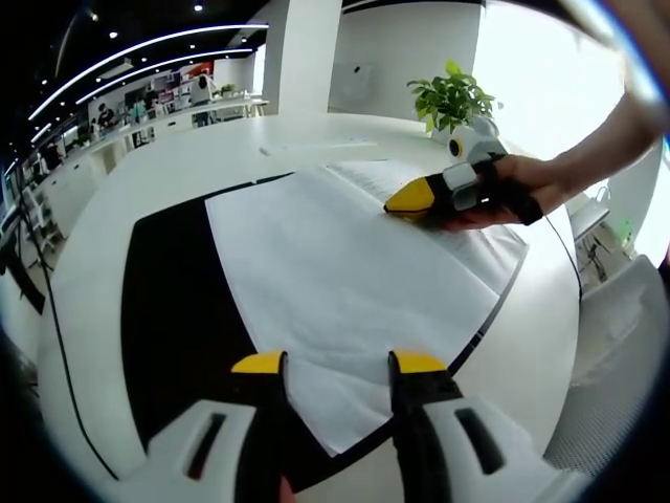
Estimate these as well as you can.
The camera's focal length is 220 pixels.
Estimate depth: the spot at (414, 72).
1.961 metres.

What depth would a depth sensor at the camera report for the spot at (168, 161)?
0.371 metres.

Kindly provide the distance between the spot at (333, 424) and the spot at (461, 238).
0.221 metres.

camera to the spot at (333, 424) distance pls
0.092 metres.

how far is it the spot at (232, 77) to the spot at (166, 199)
7.233 metres.

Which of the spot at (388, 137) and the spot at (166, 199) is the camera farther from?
The spot at (388, 137).

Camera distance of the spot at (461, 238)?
0.222 metres.

